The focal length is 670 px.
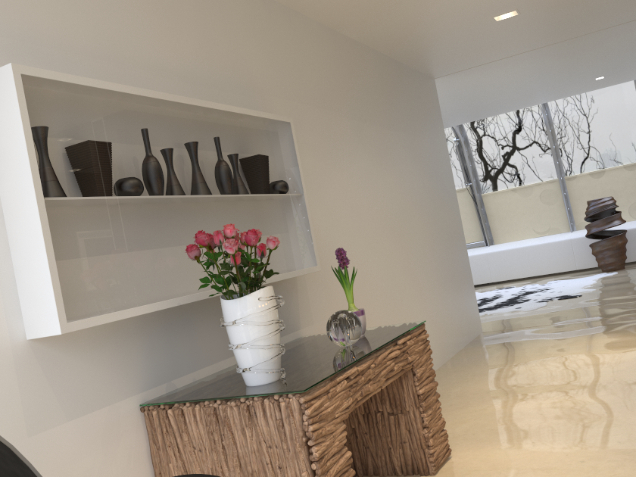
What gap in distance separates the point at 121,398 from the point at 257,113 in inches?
66.3

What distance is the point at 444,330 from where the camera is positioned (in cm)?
631

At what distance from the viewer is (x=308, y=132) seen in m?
4.52

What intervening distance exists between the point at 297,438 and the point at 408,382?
1.14 metres

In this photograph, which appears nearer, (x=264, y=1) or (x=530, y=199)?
(x=264, y=1)

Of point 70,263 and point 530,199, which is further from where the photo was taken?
point 530,199

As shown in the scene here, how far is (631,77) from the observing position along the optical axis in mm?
9799

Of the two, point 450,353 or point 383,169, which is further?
point 450,353

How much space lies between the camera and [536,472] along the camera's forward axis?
317cm

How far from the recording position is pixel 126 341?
8.99ft

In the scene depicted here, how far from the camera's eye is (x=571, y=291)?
31.0 feet

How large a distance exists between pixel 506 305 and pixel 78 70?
7.57 m

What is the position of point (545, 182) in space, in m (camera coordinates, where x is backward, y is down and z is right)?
(-12.18, -1.03, 4.17)

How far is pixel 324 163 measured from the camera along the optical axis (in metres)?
4.65

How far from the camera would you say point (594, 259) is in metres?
11.7

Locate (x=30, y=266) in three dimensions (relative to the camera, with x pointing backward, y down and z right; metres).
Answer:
(-2.30, 0.10, -0.97)

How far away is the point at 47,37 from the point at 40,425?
147cm

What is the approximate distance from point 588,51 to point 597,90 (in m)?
4.04

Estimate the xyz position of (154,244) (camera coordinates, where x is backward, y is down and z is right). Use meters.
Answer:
(-2.74, 0.03, -0.66)

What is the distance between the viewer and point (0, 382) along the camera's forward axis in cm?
222

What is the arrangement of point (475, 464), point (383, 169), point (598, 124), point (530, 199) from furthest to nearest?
point (530, 199)
point (598, 124)
point (383, 169)
point (475, 464)

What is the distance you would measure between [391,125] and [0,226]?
4.20 metres

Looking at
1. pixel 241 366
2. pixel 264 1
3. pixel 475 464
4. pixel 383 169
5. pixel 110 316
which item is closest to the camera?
pixel 110 316
